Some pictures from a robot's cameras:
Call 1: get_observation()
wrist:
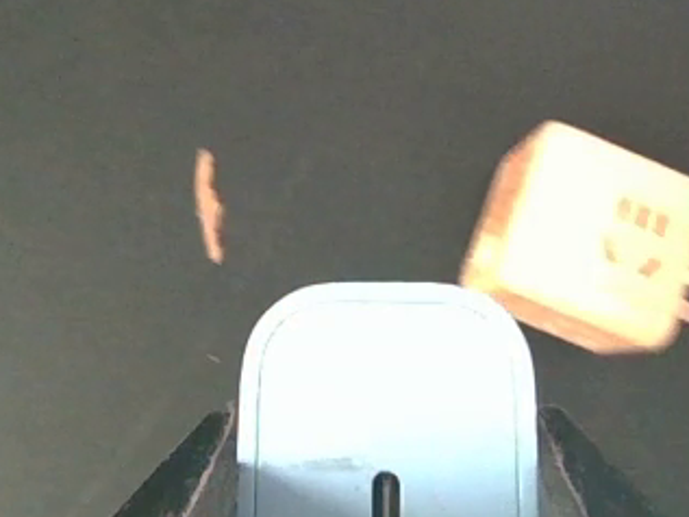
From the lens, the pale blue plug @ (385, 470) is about 0.083m away.
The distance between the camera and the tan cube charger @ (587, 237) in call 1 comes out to 0.260m.
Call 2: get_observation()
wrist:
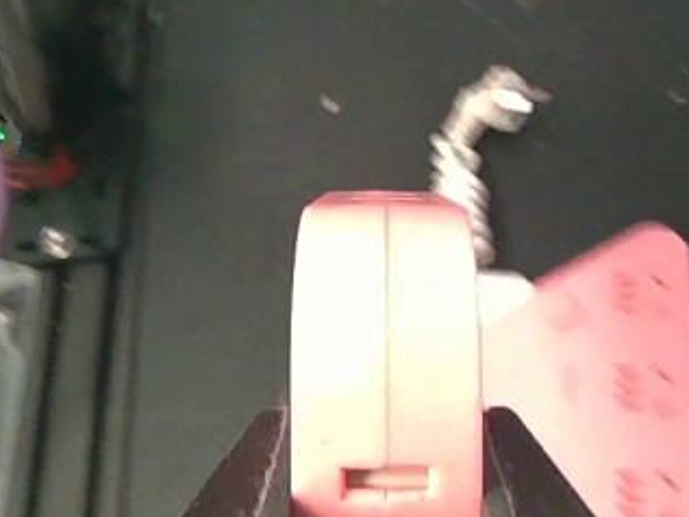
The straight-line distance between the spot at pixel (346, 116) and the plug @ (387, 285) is 0.436m.
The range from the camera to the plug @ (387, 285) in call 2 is 0.075m.
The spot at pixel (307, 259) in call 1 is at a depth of 0.307m.
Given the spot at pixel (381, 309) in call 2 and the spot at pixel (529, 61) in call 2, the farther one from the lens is the spot at pixel (529, 61) in call 2.
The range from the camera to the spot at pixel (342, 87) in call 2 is 0.512m.
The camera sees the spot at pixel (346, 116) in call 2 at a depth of 0.503m.
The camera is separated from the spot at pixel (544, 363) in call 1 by 0.310m.
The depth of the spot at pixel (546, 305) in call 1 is 0.262m.
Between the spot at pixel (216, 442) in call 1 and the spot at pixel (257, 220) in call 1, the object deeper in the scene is the spot at pixel (257, 220) in call 1.
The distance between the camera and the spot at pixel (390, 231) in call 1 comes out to 0.311m.
